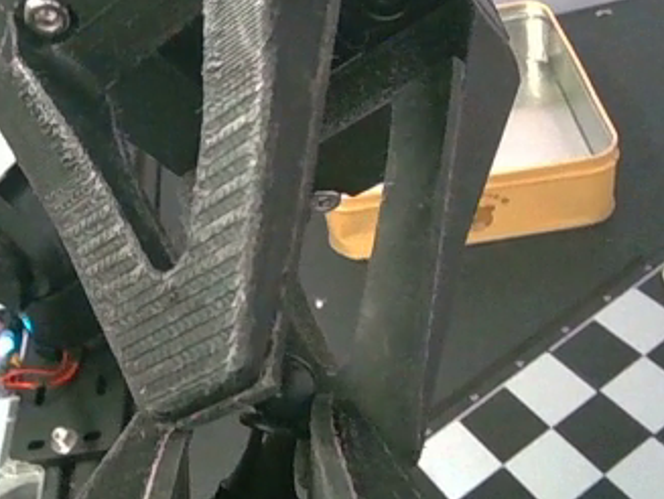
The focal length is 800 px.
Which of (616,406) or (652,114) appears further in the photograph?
(652,114)

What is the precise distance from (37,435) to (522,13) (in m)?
0.45

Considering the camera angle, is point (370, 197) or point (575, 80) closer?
point (370, 197)

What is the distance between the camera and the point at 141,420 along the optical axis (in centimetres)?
8.5

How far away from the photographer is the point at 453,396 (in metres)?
0.44

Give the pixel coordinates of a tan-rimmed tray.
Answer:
(539,159)

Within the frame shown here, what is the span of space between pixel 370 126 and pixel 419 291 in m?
0.04

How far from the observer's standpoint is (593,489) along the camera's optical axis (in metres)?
0.39

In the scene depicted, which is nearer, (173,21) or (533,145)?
(173,21)

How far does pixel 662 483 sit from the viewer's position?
39.1 cm

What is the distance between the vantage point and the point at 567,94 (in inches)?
23.21

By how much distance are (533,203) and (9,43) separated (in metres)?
0.43

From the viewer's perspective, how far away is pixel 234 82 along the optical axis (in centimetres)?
8.5

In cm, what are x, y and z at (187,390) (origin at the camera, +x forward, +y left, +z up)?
(8.0, 1.5, -1.4)

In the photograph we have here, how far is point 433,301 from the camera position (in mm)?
107

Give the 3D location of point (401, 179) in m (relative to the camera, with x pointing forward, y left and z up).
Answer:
(0.121, -0.010, 0.011)

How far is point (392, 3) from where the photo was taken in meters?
0.13

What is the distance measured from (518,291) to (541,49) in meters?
0.22
